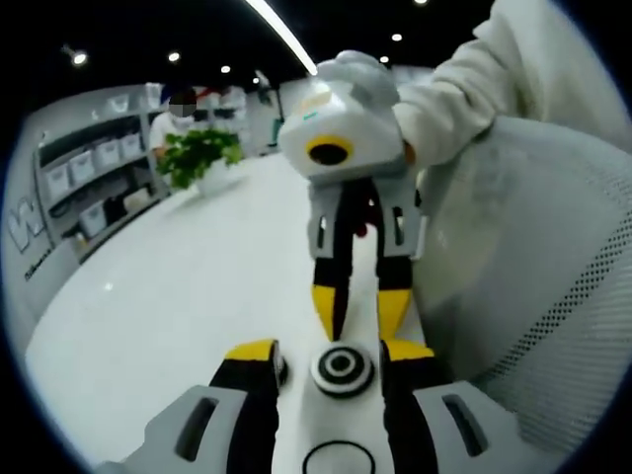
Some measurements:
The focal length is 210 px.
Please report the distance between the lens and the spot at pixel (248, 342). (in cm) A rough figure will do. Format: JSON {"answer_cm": 17}
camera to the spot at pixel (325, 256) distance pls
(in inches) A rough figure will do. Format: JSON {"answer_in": 6}
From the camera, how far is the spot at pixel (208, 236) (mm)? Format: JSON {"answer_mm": 385}
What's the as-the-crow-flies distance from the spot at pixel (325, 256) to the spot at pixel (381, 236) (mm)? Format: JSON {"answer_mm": 45}
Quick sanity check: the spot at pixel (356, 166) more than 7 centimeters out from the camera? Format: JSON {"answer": true}
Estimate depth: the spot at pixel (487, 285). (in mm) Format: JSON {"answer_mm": 135}
